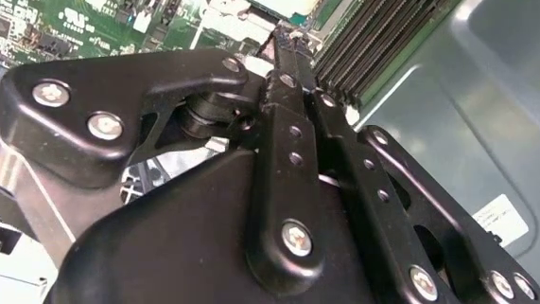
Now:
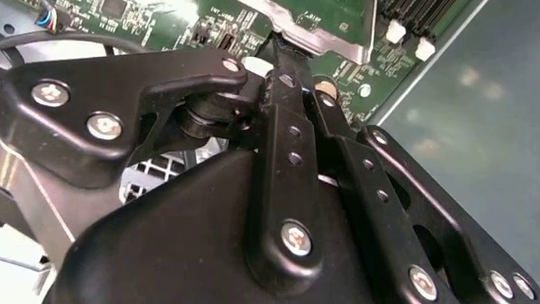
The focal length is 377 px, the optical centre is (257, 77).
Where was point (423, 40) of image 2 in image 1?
[350, 107]
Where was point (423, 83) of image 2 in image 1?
hidden
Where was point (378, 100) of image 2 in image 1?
hidden
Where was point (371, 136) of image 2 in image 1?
on the gripper
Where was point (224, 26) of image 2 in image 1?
hidden
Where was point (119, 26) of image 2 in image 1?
hidden
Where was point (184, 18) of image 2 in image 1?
hidden
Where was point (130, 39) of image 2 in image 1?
hidden
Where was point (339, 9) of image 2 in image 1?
hidden
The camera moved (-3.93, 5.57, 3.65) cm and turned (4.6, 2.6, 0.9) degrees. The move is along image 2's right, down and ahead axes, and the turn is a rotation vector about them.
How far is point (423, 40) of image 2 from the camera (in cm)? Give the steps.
In image 1: (350, 107)
Lens distortion: small
Corrected for the turn = (350, 107) rotated by (-4.6, -2.6, -0.9) degrees = (334, 136)
Parallax in y = 136 - 40 = 96 px
Pixels from centre = 136 - 77 = 59 px
Depth = (focal length × move down - pixels from centre × move ahead) / parallax = (377 × 5.57 - 59 × 3.65) / 96 = (2099.89 - 215.35) / 96 = 1884.54 / 96 = 19.6 cm
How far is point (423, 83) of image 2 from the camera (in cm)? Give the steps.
In image 1: hidden, so can't triangulate
Depth by eye ≈ 21.0 cm
